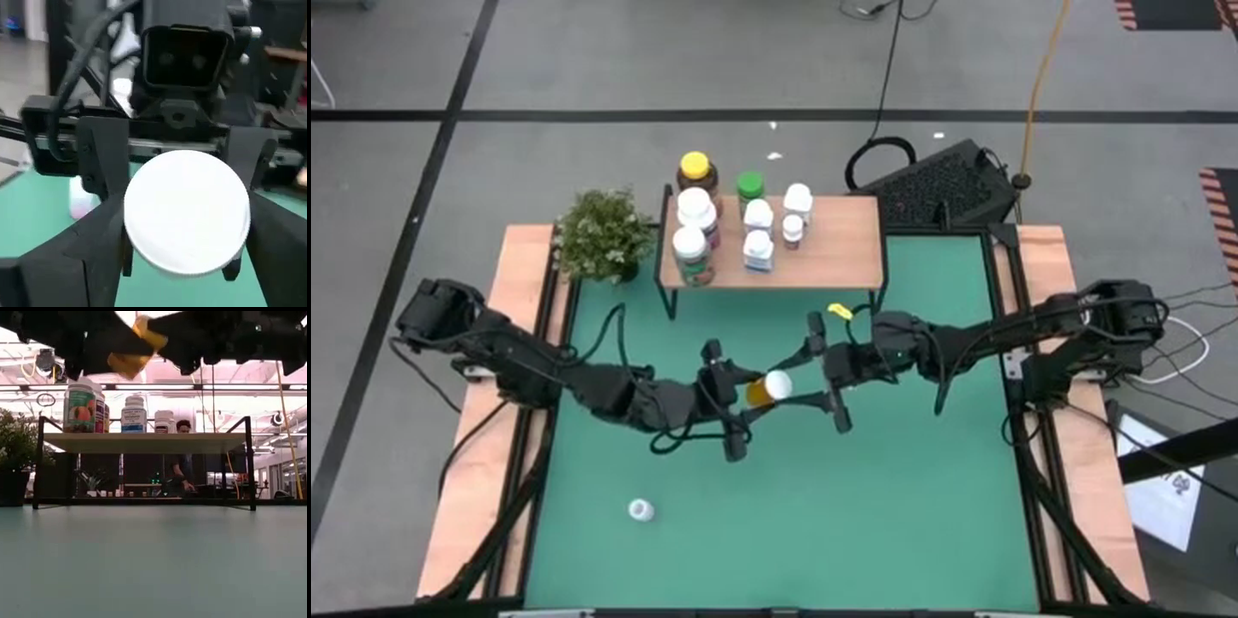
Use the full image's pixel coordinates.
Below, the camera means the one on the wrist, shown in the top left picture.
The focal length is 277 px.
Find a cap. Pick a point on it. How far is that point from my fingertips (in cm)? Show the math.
Where the fingertips would meet: pixel (182, 201), depth ≈ 10.9 cm
Cap: pixel (186, 214), depth ≈ 9.4 cm
Ahead = object depth - fingertip depth = 9.4 - 10.9 = -1.5 cm
Right of the fingertips ≈ 0.0 cm
Down from the fingertips ≈ 0.2 cm
Straight-line distance = √(ahead² + right² + down²) = √((-1.5)² + 0.0² + 0.2²) = 1.5 cm
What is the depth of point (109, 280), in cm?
7.8
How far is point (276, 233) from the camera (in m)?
0.08
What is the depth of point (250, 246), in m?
0.09
